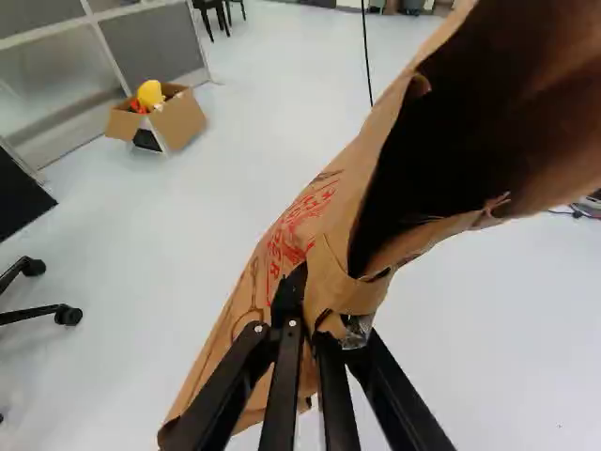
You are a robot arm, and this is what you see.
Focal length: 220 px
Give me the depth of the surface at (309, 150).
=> 164.9 centimeters.
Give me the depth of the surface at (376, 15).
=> 505.0 centimeters.
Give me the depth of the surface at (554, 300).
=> 99.2 centimeters.
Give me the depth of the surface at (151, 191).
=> 136.9 centimeters.
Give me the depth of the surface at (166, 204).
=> 130.8 centimeters.
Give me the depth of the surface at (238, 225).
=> 121.6 centimeters.
